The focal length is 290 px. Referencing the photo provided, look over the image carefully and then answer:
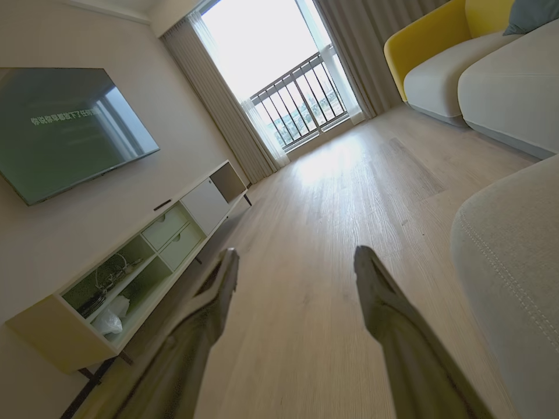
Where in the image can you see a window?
(282,64)

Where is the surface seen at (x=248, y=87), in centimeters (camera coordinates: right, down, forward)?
(-38.6, -154.9, 370.8)

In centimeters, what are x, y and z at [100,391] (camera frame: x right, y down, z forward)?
(-83.2, 85.0, 135.7)

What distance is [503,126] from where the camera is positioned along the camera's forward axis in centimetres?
106.0

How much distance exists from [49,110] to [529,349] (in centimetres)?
226.4

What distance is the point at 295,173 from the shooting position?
308.8cm

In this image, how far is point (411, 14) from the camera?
9.886 feet

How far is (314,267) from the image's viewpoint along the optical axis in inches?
49.51

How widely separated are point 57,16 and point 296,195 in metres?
2.26

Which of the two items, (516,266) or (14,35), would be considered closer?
(516,266)

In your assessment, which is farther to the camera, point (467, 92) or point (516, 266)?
point (467, 92)

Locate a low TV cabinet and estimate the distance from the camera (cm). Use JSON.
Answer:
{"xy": [154, 245], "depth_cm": 162.0}

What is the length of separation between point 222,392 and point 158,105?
8.751ft

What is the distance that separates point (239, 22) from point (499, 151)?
3288 mm

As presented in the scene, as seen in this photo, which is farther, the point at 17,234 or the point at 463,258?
the point at 17,234

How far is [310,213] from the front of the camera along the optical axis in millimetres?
1831

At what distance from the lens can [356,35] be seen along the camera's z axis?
316.3cm

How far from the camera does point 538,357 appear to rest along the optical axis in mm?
242

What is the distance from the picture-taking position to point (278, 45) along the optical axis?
346.4 cm
